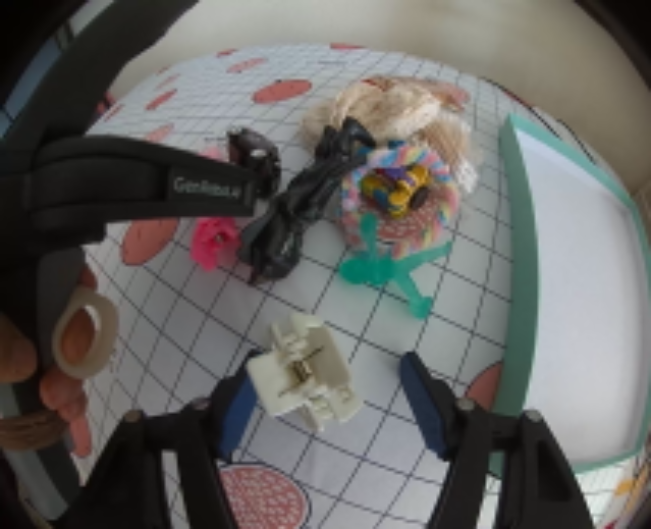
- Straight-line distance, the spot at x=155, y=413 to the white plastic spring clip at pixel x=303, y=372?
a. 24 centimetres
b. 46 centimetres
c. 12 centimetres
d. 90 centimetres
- c.
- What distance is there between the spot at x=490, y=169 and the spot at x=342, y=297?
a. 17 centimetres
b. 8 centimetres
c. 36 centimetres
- a.
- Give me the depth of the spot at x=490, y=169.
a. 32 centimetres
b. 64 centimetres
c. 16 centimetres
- c.
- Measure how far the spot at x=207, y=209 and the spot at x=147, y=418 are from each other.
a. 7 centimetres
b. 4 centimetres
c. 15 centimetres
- a.
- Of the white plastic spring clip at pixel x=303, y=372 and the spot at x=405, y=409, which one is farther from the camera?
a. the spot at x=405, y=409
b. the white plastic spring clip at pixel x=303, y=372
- a.
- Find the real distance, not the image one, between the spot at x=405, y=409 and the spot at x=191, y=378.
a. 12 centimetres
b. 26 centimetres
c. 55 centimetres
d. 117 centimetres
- a.
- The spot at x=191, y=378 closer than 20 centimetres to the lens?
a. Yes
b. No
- a.
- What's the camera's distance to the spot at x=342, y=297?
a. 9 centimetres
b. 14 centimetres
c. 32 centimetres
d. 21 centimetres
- b.
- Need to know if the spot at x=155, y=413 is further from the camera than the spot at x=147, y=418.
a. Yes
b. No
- a.
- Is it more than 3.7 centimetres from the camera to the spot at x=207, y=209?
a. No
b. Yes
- b.
